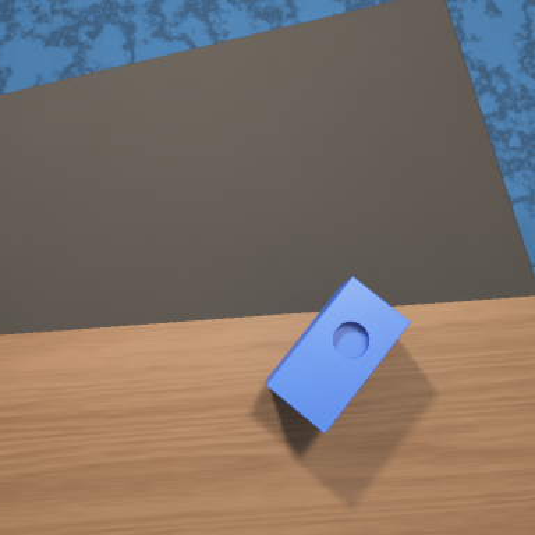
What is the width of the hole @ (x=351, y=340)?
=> 26 millimeters
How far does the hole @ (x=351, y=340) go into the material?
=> 9 millimeters
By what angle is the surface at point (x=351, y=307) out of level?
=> 0°
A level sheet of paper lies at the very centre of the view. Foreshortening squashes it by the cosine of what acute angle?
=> 8°
